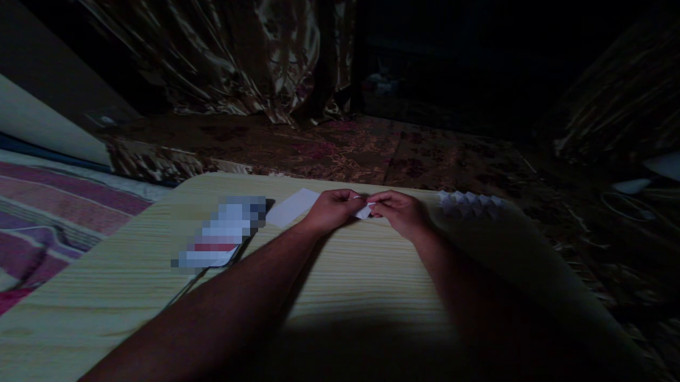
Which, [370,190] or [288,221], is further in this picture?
[370,190]

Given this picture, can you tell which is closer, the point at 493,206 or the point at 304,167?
the point at 493,206

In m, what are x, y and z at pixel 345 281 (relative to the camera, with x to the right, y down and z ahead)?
(0.009, 0.178, 0.251)

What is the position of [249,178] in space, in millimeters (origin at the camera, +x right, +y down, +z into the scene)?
(-207, -40, 445)

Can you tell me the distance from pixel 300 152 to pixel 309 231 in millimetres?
696

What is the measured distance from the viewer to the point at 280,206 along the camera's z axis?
37.3 cm

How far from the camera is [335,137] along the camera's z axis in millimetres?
983

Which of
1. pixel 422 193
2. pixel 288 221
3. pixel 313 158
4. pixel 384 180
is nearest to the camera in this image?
pixel 288 221

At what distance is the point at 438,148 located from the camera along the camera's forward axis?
3.151ft

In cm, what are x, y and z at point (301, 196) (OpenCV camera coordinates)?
(-8.2, 1.5, 39.3)

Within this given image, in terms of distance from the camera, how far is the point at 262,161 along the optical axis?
78.4cm

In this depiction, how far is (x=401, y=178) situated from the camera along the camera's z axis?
2.350 feet

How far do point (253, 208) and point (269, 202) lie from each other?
0.03 m

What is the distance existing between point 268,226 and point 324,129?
36.48 inches

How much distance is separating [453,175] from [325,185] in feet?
2.17

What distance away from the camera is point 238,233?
0.33 meters

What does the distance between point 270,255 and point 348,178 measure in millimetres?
523

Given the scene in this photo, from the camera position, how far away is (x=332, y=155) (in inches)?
33.06

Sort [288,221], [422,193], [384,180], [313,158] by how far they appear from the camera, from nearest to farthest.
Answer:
1. [288,221]
2. [422,193]
3. [384,180]
4. [313,158]

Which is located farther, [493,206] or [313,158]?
[313,158]

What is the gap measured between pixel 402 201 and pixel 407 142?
894 millimetres

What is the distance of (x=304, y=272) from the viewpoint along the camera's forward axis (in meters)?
0.26

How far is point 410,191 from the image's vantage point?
1.333 ft
